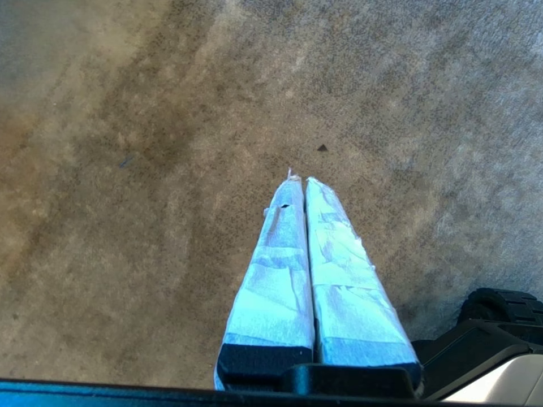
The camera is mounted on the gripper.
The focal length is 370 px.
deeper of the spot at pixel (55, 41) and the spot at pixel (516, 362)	the spot at pixel (55, 41)
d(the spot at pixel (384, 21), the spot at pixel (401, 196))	25.3 centimetres
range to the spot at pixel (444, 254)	55.0 centimetres
